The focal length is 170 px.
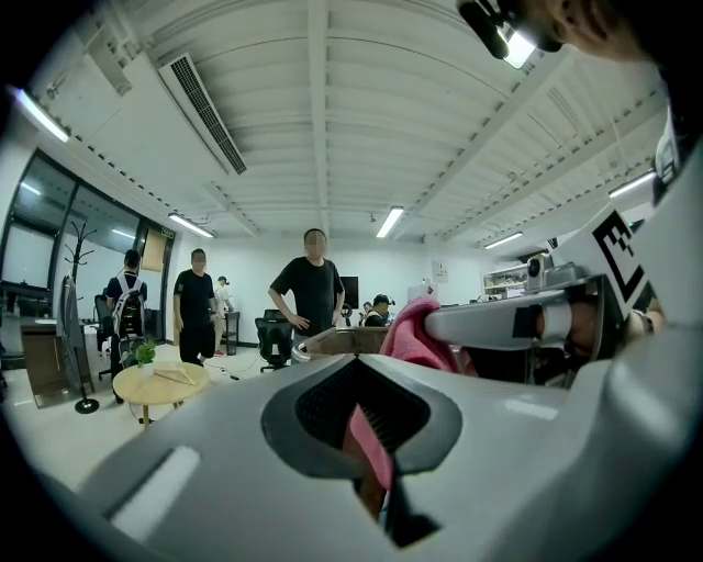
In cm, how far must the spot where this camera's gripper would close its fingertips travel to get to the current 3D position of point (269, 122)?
264.7

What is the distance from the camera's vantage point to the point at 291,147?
6.692 ft

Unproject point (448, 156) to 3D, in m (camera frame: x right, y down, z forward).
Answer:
(1.500, -1.736, 2.142)

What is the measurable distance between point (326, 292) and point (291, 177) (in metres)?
2.284

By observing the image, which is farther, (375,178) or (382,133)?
(375,178)

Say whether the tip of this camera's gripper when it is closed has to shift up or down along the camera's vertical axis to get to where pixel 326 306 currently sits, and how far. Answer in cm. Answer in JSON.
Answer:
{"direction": "down", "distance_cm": 33.0}

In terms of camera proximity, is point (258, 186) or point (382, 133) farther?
point (258, 186)

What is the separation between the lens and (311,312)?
4.745ft

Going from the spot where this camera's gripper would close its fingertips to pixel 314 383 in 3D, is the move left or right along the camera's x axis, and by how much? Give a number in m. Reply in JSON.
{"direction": "left", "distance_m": 0.027}

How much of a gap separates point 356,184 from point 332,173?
50.4 centimetres

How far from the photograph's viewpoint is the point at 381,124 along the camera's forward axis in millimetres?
1751

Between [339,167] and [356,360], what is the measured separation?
2923 mm

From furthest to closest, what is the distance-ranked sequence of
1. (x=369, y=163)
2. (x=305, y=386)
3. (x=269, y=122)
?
(x=369, y=163)
(x=269, y=122)
(x=305, y=386)

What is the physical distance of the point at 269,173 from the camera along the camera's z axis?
8.167 ft

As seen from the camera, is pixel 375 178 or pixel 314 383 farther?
pixel 375 178

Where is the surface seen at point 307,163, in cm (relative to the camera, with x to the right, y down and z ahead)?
(-75.2, -164.3, 235.4)

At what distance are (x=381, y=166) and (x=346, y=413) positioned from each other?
2966 mm

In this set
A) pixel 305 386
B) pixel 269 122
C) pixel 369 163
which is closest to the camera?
pixel 305 386

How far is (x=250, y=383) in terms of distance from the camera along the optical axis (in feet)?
0.205

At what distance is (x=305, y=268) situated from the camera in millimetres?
1496

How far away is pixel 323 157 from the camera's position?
7.159 ft

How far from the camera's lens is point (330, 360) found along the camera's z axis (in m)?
0.094

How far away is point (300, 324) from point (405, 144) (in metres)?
2.670

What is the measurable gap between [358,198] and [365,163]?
880mm

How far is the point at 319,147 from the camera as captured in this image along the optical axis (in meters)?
2.007

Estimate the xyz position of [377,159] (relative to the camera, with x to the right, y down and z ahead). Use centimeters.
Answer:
(36.3, -166.3, 233.2)

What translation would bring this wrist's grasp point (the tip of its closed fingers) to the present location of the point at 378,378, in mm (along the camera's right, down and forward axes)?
(5, 8, -30)
